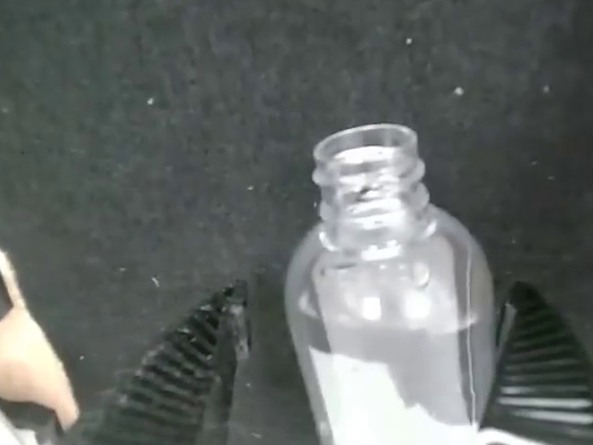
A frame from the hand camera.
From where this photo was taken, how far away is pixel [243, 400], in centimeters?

Close to 14.9 centimeters.

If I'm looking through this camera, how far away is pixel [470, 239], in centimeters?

I'd estimate 11.9 centimeters.

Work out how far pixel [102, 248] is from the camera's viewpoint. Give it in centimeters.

Roughly 12.7 centimeters from the viewpoint.

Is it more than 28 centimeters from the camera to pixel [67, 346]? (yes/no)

No

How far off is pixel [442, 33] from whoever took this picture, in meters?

Roughly 0.103 meters from the viewpoint.

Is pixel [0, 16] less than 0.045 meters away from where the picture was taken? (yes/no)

No

